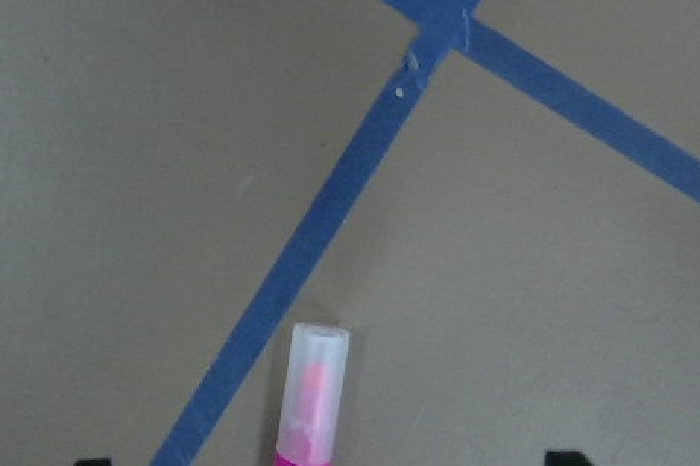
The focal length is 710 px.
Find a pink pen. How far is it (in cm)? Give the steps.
Location: (318, 349)
Opposite edges: (277, 451), (329, 458)
Apparent size = √((329 - 277)² + (458 - 451)²) = 52 px
Real size ≈ 1.4 cm
Distance = focal length × real size / apparent size = 710 × 1.4 / 52 = 19.1 cm
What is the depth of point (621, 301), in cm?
19.7
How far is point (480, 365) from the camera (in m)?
0.198
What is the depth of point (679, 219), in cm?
19.5
